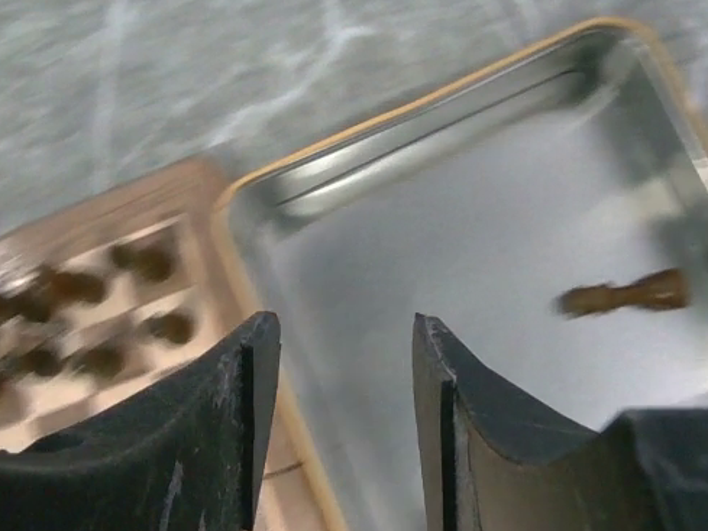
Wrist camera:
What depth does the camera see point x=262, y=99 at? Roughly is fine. about 312 millimeters
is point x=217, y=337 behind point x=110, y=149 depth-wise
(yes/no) no
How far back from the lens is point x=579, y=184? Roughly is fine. about 283 millimeters
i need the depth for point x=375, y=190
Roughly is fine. about 297 millimeters
